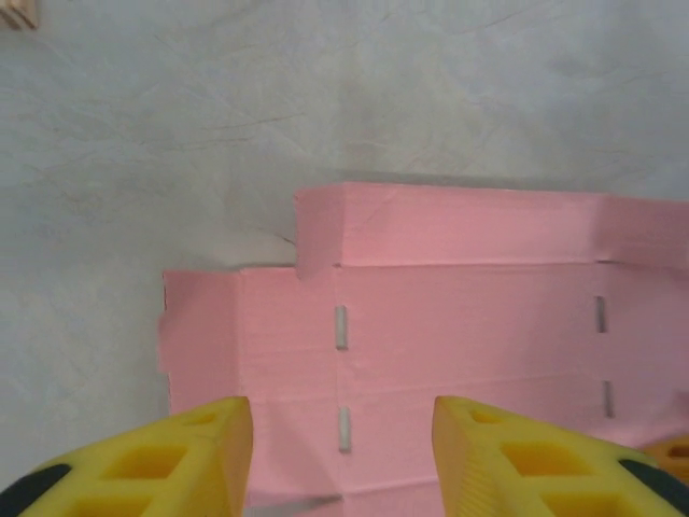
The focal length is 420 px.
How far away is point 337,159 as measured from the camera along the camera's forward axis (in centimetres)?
20.2

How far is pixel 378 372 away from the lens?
0.20m

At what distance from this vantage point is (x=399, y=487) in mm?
193

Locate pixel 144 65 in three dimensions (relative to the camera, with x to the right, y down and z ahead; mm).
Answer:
(-85, -85, 184)

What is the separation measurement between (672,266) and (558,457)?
9.61 inches

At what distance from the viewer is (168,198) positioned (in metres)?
0.18

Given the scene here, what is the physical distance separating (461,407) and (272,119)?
0.516ft

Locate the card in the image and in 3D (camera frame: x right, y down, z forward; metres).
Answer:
(463, 335), at (0.062, 0.037, 0.209)

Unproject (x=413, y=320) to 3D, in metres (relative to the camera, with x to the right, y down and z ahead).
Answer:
(0.036, 0.029, 0.203)

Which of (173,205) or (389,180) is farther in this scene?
(389,180)

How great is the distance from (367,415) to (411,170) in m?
0.12

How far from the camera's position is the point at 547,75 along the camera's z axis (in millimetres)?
239

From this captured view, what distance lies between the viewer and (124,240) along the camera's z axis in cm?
17.4

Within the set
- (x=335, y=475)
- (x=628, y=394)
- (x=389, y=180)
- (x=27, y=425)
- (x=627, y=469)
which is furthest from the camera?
(x=628, y=394)

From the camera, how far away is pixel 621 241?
0.24 m

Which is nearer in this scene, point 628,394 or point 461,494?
point 461,494

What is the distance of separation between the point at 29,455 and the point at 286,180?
0.15 meters

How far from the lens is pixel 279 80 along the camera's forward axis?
7.81 inches
